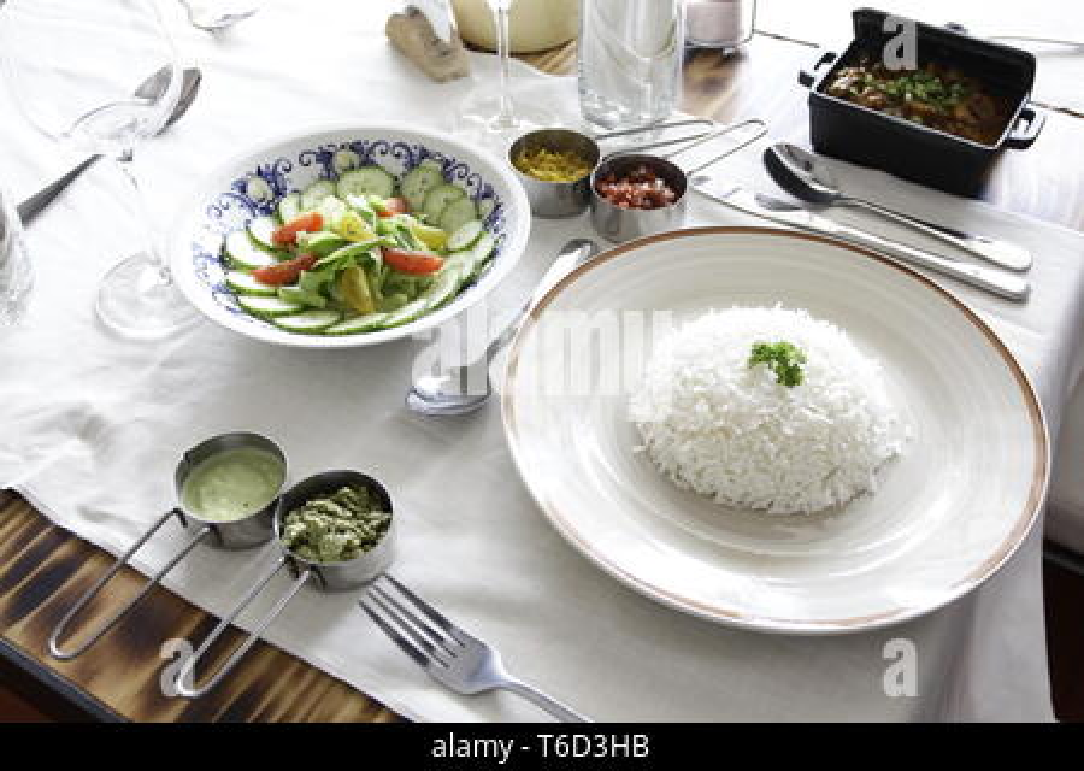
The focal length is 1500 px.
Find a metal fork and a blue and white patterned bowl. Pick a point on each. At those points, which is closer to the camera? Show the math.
Metal fork: at (446, 646), depth: about 72.1 cm
Blue and white patterned bowl: at (326, 162), depth: about 94.0 cm
Depths: 72.1 < 94.0
Closer: metal fork
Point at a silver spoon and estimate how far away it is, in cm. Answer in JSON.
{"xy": [829, 193], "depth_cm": 95.0}
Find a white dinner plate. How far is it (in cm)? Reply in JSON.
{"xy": [784, 555], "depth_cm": 74.5}
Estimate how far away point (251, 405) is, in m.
0.838
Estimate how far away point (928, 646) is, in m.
0.718
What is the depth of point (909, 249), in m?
0.908
